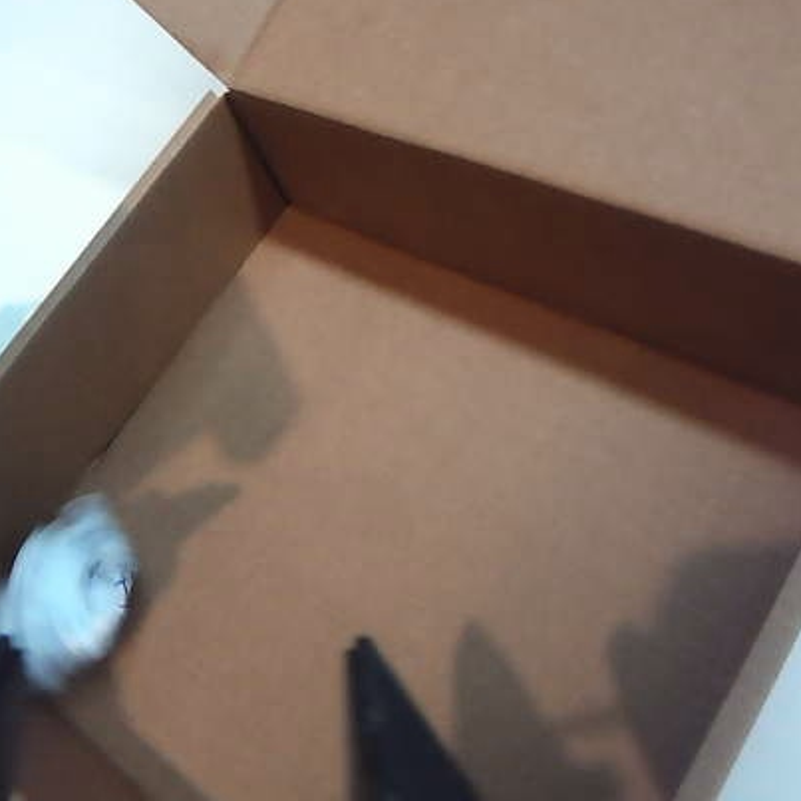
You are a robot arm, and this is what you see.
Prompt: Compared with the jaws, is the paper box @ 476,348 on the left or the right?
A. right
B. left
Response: A.

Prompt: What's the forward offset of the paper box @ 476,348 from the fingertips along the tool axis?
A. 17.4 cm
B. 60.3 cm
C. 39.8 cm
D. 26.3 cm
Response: A.

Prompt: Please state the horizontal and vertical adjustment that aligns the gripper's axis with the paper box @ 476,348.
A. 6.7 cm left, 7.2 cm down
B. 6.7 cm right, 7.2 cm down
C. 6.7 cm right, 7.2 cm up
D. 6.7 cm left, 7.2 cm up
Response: B.

